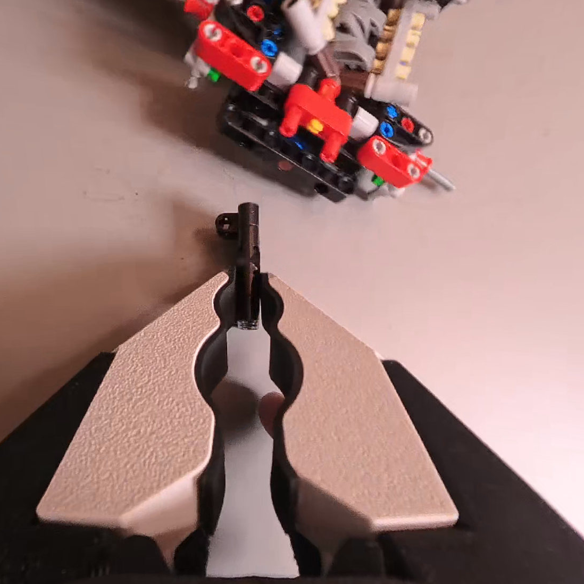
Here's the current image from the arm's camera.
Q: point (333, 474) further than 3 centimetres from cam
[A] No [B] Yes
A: B
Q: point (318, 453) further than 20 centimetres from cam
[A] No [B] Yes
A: A
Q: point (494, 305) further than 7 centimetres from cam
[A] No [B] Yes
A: B
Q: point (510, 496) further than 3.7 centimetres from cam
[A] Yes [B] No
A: A
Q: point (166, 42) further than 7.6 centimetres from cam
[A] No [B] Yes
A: B
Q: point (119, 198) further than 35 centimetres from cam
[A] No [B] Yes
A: A
